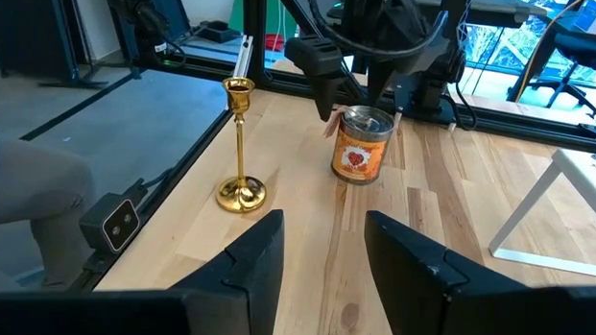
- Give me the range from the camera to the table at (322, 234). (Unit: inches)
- about 15.1 in
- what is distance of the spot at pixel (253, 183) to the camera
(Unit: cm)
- about 42.4 cm
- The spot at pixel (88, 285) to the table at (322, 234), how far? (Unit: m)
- about 0.252 m
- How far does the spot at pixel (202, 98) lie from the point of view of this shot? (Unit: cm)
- about 232.3 cm
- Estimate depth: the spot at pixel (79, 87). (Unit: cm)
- about 224.1 cm
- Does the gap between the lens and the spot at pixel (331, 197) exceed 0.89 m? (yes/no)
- no
